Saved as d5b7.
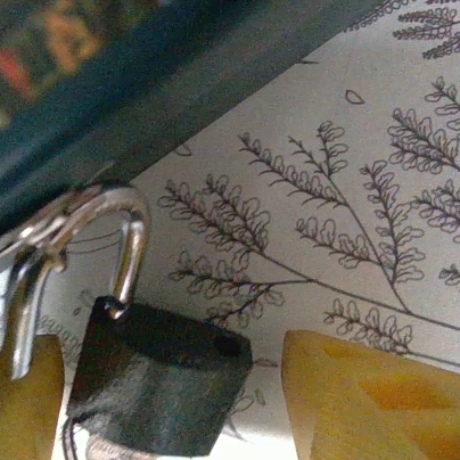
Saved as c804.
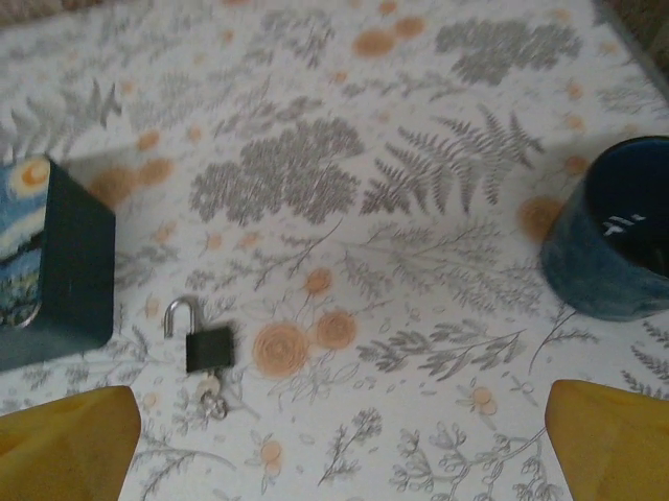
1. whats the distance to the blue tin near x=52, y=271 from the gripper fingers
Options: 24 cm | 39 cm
24 cm
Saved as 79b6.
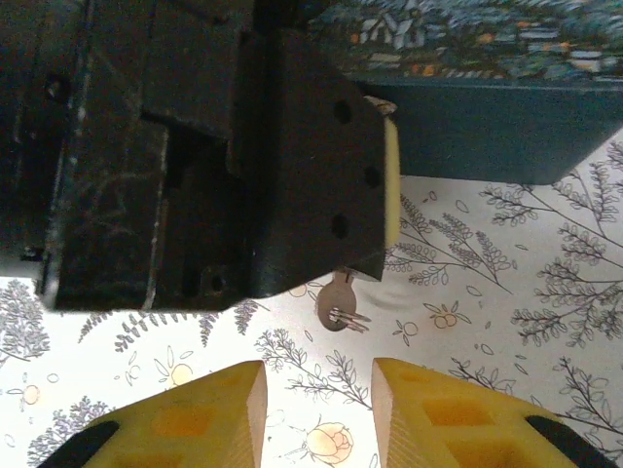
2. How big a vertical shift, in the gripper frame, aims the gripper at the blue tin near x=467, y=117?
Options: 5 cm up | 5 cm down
5 cm up
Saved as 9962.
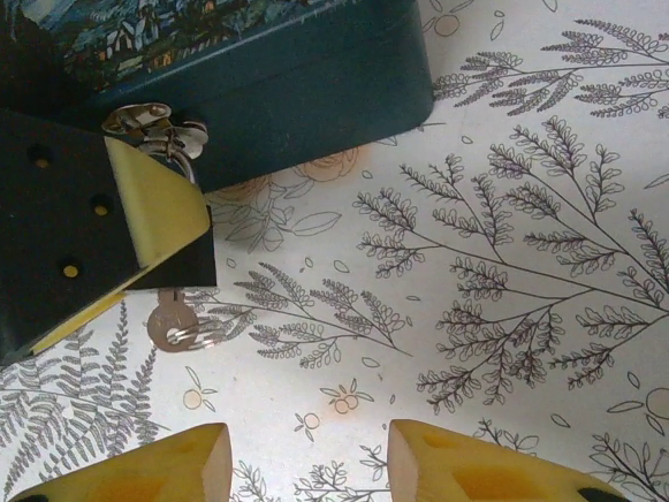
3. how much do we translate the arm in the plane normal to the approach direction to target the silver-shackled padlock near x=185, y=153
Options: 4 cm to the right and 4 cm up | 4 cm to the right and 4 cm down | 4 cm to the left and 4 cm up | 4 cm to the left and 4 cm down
4 cm to the left and 4 cm up
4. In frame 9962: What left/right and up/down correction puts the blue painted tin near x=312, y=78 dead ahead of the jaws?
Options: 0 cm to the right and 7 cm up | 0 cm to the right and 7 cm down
0 cm to the right and 7 cm up
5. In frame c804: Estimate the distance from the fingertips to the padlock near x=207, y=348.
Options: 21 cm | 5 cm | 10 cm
21 cm
